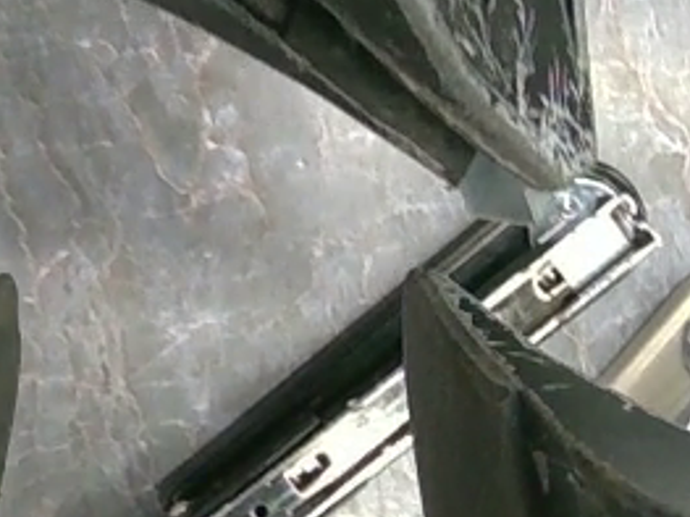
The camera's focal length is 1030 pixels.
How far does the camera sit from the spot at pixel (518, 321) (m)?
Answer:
0.265 m
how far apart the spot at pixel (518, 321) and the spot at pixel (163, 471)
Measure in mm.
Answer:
101 mm
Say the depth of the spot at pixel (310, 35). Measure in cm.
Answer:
14.0 cm
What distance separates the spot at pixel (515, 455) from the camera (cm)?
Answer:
9.6 cm
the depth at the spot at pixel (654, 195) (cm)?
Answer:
30.0 cm
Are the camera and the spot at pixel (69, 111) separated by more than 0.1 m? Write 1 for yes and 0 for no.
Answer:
1
